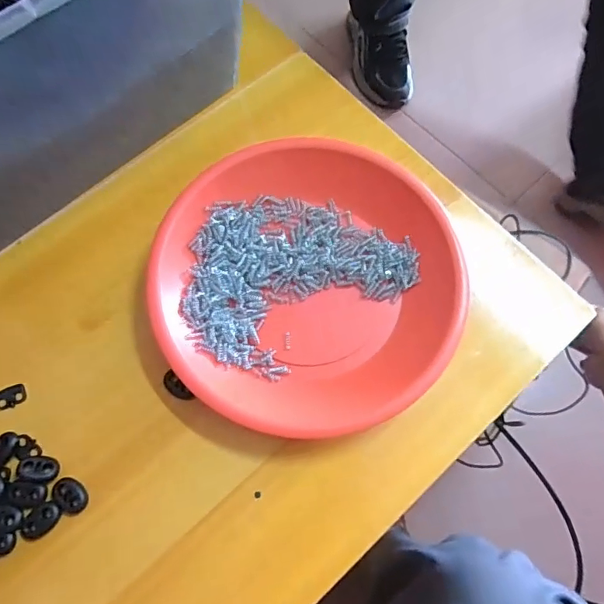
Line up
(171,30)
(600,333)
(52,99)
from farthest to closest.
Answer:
(600,333)
(171,30)
(52,99)

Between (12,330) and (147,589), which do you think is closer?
(147,589)

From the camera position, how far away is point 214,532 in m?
0.27

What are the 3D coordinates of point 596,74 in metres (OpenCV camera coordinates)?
(0.450, -0.348, 0.725)

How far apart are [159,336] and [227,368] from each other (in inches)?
1.76

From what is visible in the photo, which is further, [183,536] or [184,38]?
[184,38]

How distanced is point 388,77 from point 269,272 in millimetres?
799

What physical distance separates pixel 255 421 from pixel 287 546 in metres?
0.07

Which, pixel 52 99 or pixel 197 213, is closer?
pixel 52 99

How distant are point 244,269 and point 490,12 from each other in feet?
2.90

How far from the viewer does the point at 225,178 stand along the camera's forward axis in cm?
32.0

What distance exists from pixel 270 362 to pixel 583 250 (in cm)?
83.1

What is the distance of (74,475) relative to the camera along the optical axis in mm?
278

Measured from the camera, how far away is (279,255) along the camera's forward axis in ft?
1.04

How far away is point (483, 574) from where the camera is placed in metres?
0.29

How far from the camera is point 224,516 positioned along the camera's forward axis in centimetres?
27.5

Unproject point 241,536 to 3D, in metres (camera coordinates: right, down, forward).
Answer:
(-0.035, 0.135, 0.272)

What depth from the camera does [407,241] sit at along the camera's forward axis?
12.67 inches

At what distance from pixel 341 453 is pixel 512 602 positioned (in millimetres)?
124

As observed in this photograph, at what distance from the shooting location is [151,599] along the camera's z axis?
26.0 centimetres

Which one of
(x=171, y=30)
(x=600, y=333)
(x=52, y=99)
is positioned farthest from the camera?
(x=600, y=333)

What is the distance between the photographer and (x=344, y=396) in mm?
284

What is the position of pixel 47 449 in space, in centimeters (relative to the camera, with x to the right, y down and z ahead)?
(-15.2, 8.8, 28.3)
